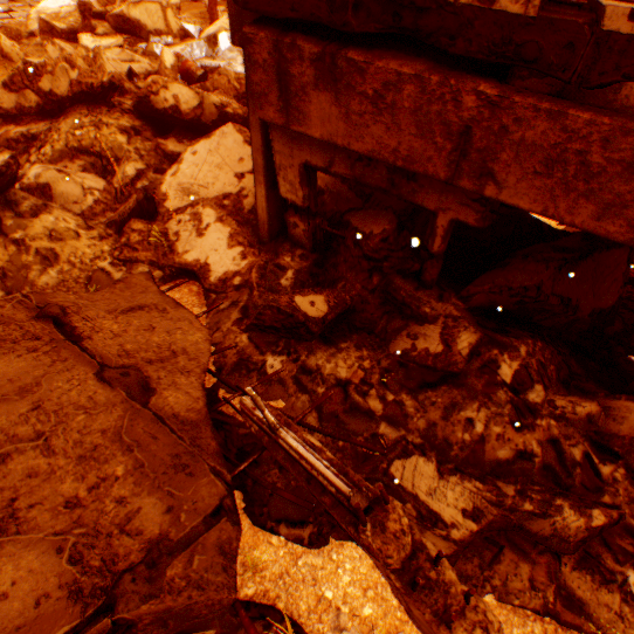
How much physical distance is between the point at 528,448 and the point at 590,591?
104 centimetres

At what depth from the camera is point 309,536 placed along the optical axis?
2897 mm

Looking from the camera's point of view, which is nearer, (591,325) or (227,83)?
(591,325)

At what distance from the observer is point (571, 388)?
3.78 metres

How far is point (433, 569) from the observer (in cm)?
148

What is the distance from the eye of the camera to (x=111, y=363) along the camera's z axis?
2.64 m

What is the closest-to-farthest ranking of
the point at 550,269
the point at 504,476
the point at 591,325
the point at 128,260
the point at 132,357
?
the point at 132,357 < the point at 504,476 < the point at 550,269 < the point at 591,325 < the point at 128,260

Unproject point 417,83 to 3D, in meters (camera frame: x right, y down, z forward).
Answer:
(0.64, -1.49, 2.44)

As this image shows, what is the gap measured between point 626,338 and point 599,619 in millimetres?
2818

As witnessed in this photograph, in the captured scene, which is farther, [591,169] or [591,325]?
[591,325]

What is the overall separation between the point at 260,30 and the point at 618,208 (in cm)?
274

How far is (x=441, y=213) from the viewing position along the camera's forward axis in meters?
3.15

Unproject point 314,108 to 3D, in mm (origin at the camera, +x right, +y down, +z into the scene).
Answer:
(-17, -1636, 3014)

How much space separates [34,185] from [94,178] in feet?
2.54

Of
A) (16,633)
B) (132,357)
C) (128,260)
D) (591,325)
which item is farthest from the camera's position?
(128,260)

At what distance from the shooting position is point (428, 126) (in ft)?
8.50

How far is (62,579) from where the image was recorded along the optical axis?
59.7 inches

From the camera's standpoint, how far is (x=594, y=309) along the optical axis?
383 centimetres

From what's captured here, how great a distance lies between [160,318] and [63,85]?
596cm

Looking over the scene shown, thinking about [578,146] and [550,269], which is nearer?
[578,146]

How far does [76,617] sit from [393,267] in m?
3.47

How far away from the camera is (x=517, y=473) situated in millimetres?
3095

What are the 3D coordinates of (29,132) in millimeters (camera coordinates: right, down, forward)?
(-4826, -3087, 6566)
